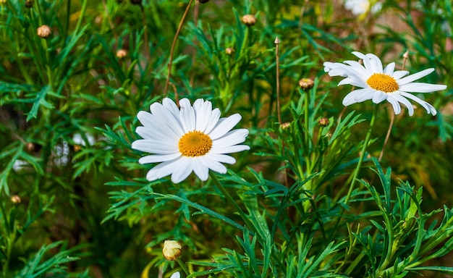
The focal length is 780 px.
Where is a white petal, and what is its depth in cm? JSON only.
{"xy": [421, 87], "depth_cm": 37.1}
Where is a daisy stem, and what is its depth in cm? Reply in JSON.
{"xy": [362, 153], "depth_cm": 35.7}
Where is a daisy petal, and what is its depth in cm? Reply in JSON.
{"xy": [225, 126], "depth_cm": 35.1}
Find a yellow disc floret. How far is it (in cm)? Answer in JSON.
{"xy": [195, 144], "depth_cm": 34.0}
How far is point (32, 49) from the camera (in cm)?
47.1
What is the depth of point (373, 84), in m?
0.365
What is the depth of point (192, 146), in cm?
33.9
